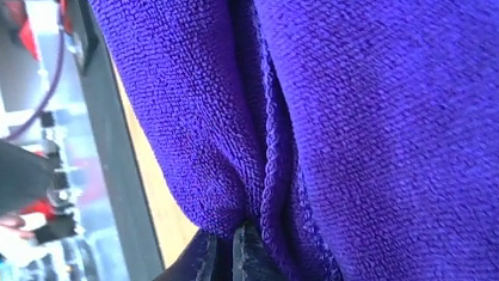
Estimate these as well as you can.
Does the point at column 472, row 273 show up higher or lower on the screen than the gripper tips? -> The point at column 472, row 273 is lower in the picture.
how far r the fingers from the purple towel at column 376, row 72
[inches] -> It's 2.9 inches.
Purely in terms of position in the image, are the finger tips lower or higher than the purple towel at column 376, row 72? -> In the image, the finger tips appear lower than the purple towel at column 376, row 72.
